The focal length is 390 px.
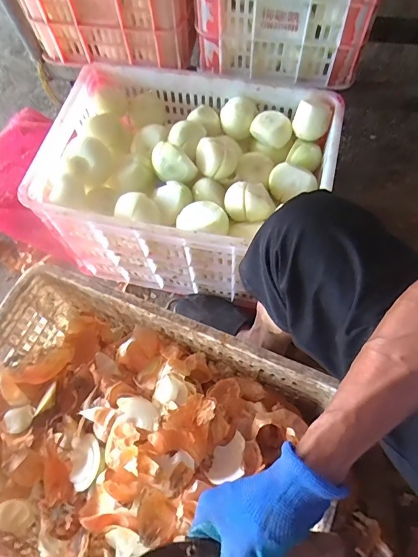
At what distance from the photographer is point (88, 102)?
69.2 centimetres

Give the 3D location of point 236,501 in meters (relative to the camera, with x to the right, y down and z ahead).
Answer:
(0.022, 0.180, 0.314)

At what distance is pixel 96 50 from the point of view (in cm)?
71.9

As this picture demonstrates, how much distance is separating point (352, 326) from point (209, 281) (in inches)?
15.17

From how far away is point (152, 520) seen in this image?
448mm

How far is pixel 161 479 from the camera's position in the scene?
1.480 ft

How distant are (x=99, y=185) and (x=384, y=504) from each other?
2.394 feet

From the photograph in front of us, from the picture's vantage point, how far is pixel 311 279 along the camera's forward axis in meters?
0.382

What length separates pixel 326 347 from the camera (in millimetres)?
427

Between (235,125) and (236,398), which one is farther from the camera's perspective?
(235,125)

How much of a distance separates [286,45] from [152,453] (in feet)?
2.142

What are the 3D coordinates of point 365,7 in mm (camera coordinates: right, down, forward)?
(222, -385, 553)

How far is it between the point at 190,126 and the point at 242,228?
0.670 feet

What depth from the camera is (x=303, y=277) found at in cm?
38.5

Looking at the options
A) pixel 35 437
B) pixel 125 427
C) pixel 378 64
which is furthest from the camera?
pixel 378 64

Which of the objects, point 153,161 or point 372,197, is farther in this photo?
point 372,197

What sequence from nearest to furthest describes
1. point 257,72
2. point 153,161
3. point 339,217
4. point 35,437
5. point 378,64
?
point 339,217 → point 35,437 → point 153,161 → point 257,72 → point 378,64

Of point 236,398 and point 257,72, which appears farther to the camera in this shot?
point 257,72

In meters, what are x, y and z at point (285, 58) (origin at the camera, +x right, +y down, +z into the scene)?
(0.130, -0.373, 0.661)

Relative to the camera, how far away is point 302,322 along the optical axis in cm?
41.5

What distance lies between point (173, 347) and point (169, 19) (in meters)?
0.537

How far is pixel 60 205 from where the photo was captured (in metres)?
0.608

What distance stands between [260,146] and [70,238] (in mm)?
375
